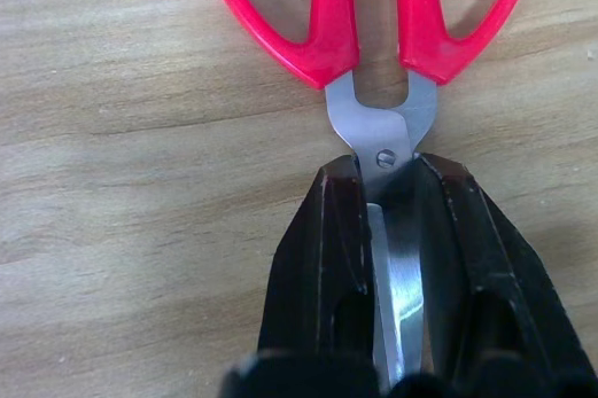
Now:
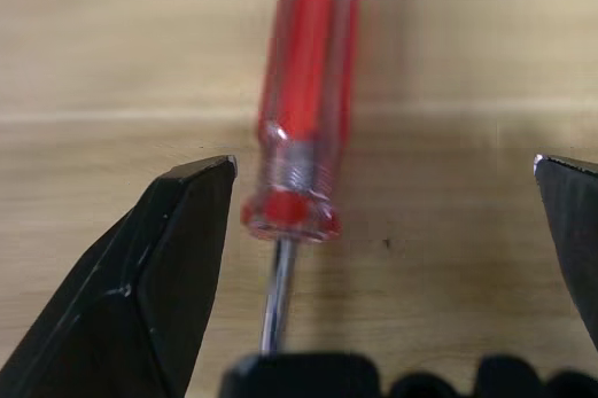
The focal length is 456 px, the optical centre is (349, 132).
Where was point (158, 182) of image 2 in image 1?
on the gripper
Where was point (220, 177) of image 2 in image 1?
on the gripper
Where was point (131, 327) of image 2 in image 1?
on the gripper
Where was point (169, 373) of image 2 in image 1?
on the gripper
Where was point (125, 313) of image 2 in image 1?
on the gripper
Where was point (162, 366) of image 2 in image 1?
on the gripper
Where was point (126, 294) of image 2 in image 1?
on the gripper
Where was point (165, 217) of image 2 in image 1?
on the gripper
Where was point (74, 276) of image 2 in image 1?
on the gripper
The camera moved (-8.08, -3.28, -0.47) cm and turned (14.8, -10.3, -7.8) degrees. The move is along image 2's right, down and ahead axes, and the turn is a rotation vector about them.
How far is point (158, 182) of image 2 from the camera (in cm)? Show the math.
Match in image 1: it moves with the camera, so can't triangulate
Depth by eye ≈ 7.7 cm
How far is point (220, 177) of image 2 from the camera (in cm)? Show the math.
Match in image 1: it moves with the camera, so can't triangulate
Depth by eye ≈ 10.2 cm
